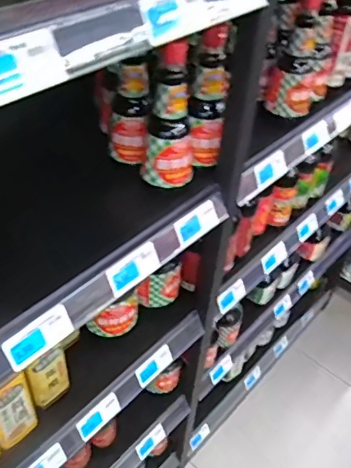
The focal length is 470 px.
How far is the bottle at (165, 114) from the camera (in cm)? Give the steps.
Opposite edges: (167, 44), (166, 189)
True size ≈ 19.3 cm
Size in pixels = √((167 − 166)² + (189 − 44)²) = 145 px
Distance = focal length × true size ÷ size in pixels = 470 × 19.3 ÷ 145 = 62.6 cm
